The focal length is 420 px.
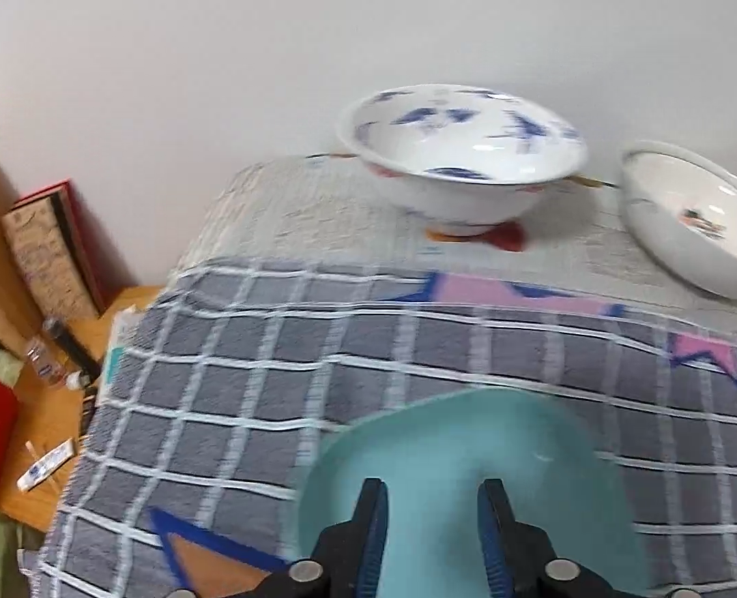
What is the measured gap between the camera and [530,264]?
0.300 metres

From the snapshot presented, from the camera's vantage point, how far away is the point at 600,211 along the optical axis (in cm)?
35.2

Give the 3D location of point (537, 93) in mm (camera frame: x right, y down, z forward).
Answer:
(149, -206, 348)

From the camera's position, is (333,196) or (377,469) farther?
(333,196)

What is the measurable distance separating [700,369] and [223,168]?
0.496 meters

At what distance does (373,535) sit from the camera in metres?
0.087

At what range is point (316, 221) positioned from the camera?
1.120ft

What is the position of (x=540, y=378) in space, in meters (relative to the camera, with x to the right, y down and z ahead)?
(0.095, 0.042, 0.216)

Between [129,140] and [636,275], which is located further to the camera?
[129,140]

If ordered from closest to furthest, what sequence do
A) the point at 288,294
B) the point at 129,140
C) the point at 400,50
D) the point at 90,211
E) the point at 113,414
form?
1. the point at 113,414
2. the point at 288,294
3. the point at 400,50
4. the point at 129,140
5. the point at 90,211

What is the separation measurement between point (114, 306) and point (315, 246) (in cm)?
42.8

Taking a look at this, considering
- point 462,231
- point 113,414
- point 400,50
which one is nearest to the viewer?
point 113,414

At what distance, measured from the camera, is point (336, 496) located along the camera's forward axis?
170 mm

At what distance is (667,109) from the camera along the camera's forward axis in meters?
0.317

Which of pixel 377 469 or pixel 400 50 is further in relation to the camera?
pixel 400 50

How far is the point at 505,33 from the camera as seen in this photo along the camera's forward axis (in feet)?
1.026

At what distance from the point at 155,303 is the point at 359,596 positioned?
0.270 m

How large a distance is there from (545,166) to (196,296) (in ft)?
0.932

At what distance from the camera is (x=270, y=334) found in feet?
0.844

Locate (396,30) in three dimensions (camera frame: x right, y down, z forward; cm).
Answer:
(1.4, -25.0, 32.9)

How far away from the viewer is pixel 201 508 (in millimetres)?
173

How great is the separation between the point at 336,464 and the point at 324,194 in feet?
0.849

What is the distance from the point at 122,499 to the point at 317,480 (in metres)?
0.115
